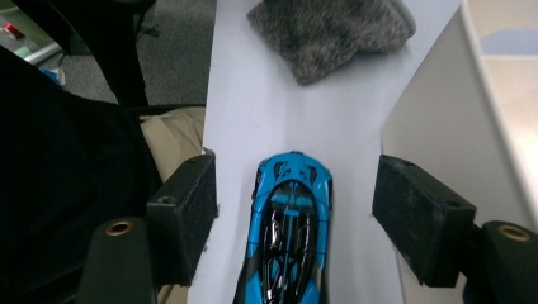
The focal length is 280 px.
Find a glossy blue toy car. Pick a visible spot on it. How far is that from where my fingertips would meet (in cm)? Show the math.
Where the fingertips would meet: at (290, 168), depth ≈ 11.2 cm
Glossy blue toy car: at (288, 228), depth ≈ 21.4 cm
Forward = object depth - fingertip depth = 21.4 - 11.2 = 10.2 cm
Right of the fingertips ≈ 0.7 cm
Down from the fingertips ≈ 5.3 cm
Straight-line distance = √(forward² + right² + down²) = √(10.2² + 0.7² + 5.3²) = 11.5 cm
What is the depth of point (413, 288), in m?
0.204
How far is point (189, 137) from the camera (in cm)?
38.4
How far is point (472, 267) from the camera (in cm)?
6.7
